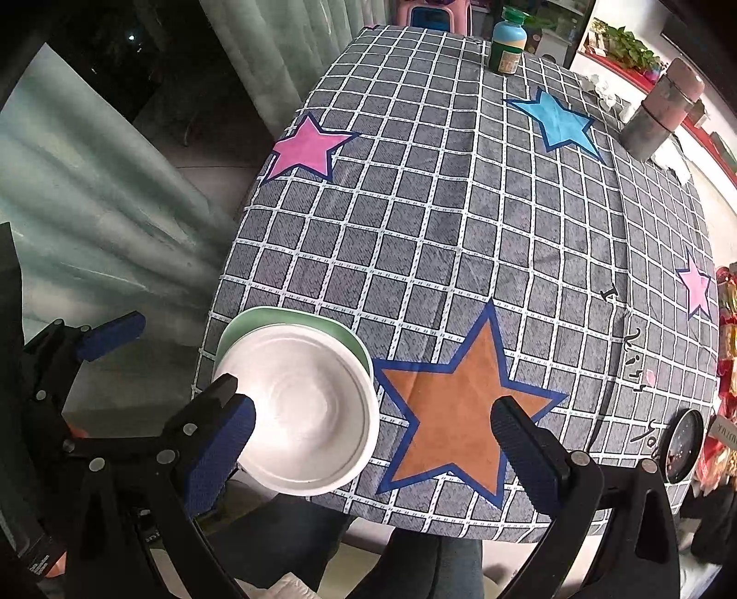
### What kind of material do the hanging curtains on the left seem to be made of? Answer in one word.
Fabric

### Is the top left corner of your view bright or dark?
The top left corner of the view is dark.

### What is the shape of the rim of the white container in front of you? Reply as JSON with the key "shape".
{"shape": "round"}

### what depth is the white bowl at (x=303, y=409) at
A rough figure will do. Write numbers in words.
two hundred sixty millimetres

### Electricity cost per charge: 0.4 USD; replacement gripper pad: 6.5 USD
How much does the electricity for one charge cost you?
The electricity for one charge costs 0.4 USD.

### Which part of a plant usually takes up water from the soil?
The roots usually take up water from the soil.

